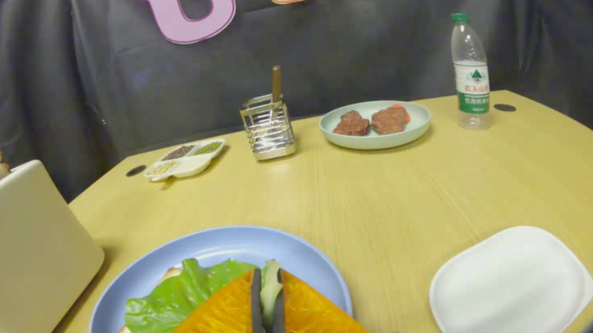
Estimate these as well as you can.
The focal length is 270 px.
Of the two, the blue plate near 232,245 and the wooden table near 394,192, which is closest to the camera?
blue plate
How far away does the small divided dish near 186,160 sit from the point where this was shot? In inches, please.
20.6
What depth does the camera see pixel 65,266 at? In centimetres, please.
18.4
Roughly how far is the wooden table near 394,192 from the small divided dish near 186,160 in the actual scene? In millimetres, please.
415
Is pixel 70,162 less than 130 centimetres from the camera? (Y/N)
Y
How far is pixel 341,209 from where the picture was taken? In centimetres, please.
29.1
